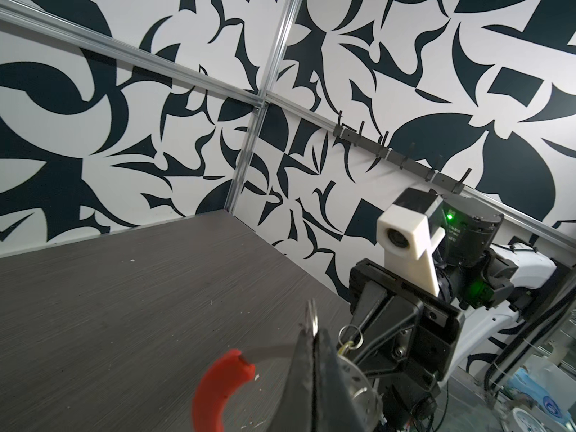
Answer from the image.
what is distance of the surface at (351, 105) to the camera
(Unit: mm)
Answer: Roughly 734mm.
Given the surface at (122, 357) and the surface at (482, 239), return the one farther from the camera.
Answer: The surface at (122, 357).
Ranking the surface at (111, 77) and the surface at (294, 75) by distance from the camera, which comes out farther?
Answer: The surface at (294, 75).
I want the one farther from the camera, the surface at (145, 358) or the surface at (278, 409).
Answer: The surface at (145, 358).
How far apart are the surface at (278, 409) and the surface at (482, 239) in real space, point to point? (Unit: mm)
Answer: Roughly 254mm.
